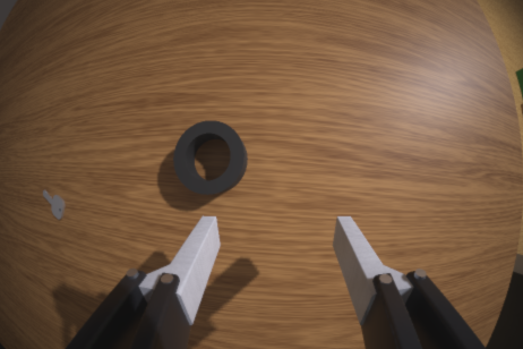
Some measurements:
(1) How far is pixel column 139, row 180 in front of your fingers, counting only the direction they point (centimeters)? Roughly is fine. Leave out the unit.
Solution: 5
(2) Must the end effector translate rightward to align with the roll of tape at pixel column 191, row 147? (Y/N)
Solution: N
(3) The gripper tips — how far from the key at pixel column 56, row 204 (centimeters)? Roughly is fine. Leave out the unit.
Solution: 24
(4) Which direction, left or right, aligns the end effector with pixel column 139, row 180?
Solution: left
